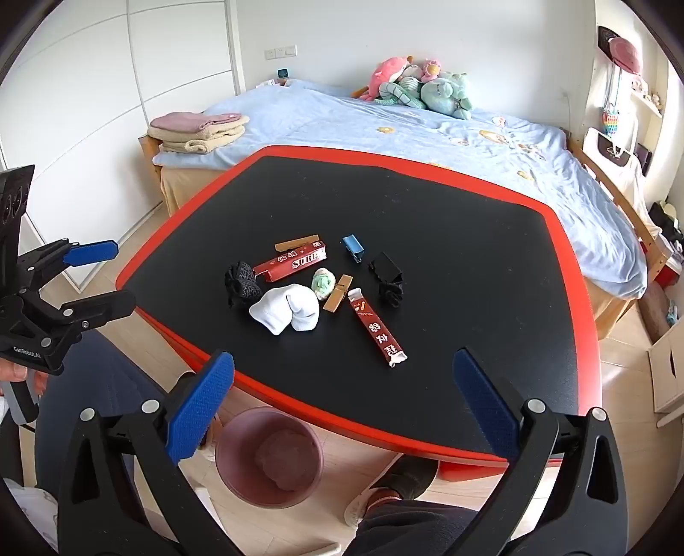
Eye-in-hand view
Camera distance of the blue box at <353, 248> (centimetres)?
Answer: 31.6
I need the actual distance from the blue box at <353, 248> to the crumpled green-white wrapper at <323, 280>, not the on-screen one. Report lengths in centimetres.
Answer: 5.9
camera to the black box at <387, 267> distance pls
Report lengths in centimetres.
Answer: 30.3
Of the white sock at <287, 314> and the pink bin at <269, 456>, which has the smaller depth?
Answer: white sock
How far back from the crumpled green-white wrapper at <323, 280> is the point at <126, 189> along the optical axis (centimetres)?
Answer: 76.2
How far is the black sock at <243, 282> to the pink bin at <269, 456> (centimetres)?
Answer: 51.0
